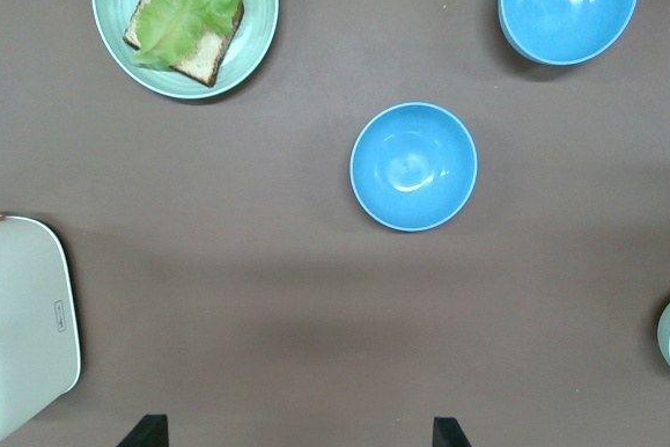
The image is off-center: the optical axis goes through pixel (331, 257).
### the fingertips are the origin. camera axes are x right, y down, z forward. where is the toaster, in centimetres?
-30.7, 0.8, 28.6

